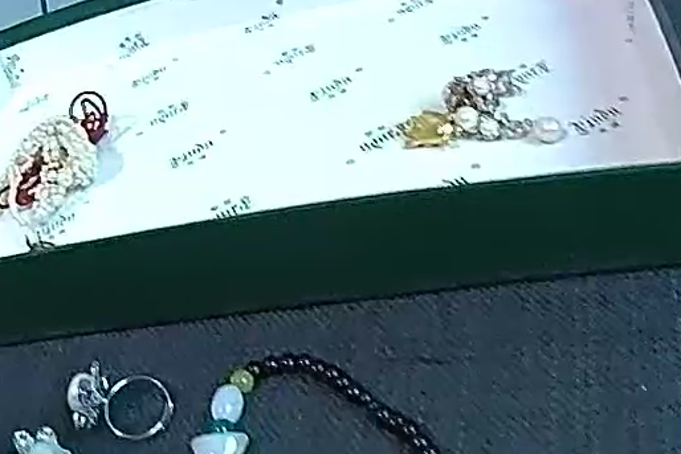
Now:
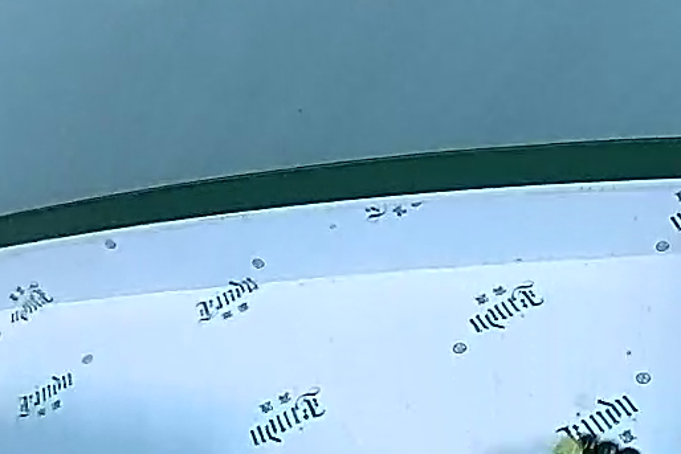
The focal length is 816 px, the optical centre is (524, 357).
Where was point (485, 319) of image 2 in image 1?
[405, 10]
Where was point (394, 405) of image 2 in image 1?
[354, 43]
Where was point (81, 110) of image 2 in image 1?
out of view
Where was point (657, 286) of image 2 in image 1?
out of view
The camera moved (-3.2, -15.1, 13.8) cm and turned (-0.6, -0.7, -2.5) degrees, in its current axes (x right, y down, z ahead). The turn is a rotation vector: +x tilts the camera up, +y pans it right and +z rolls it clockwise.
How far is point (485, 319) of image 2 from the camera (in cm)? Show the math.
In image 1: (405, 10)
Lens distortion: too large to triangulate
Depth by eye ~ 19.9 cm
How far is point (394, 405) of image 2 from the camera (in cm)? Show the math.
In image 1: (354, 43)
Lens distortion: too large to triangulate
Depth by eye ~ 18.5 cm
